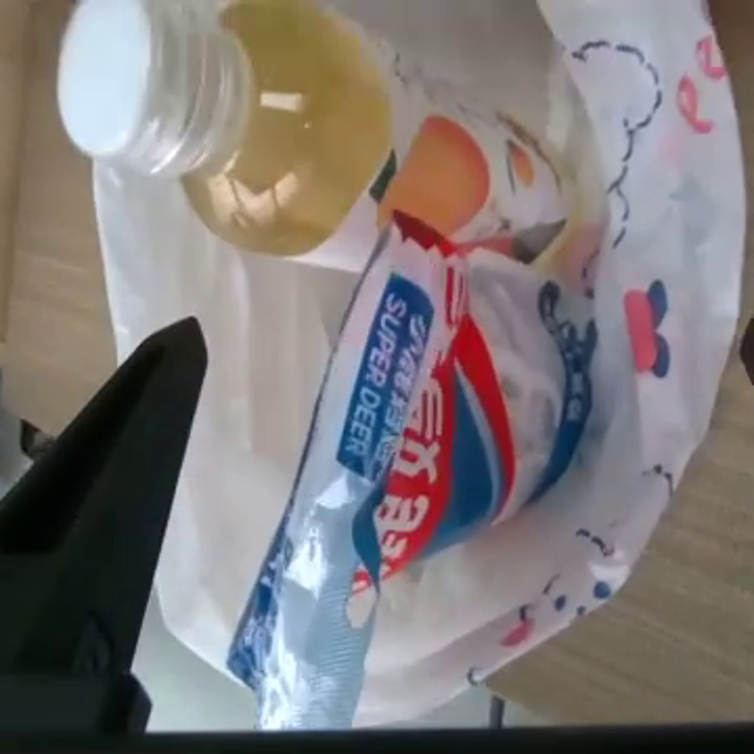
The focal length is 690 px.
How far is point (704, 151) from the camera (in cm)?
20.0
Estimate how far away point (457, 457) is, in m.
0.21
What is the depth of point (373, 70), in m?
0.17
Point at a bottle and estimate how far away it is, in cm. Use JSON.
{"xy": [254, 101], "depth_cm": 15.1}
